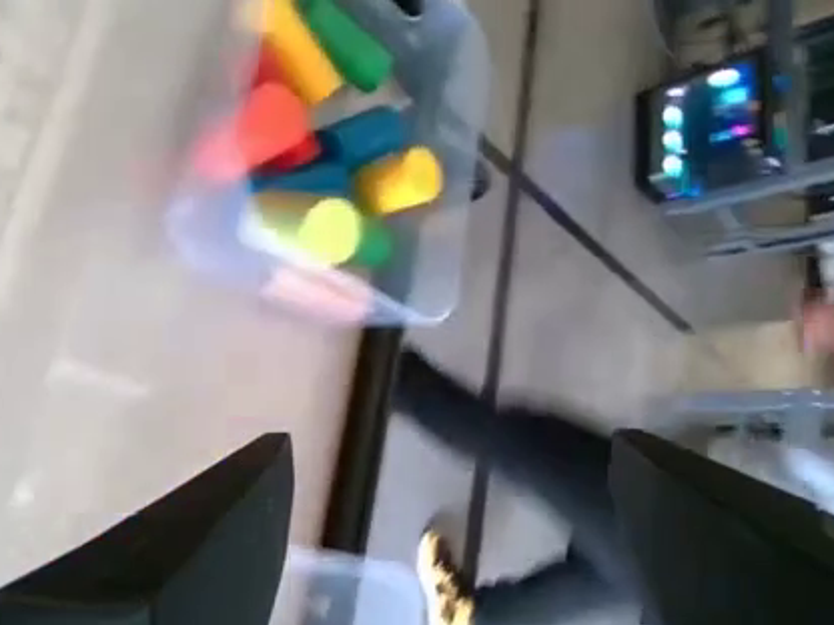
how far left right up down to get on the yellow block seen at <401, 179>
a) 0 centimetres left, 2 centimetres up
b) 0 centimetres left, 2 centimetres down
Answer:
a
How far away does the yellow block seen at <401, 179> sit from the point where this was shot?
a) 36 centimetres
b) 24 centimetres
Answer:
a
